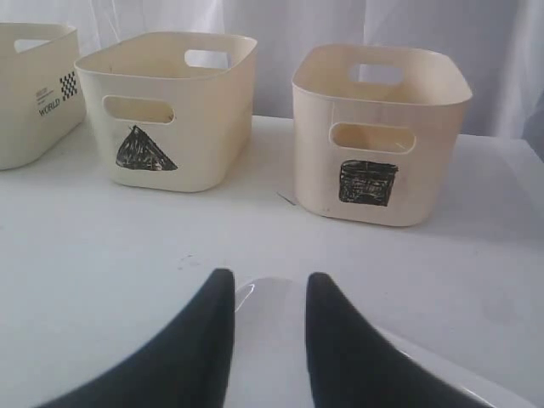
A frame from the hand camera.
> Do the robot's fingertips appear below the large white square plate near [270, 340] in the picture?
No.
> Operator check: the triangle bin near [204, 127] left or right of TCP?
Left, as far as I can tell.
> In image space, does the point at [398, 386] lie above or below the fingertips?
The point at [398, 386] appears below the fingertips in the picture.
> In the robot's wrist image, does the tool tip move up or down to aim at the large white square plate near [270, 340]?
That's a move down.
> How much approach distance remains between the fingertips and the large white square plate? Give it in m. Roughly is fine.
Roughly 0.17 m.
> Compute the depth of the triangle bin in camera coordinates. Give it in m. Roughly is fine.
Maybe 0.47 m.
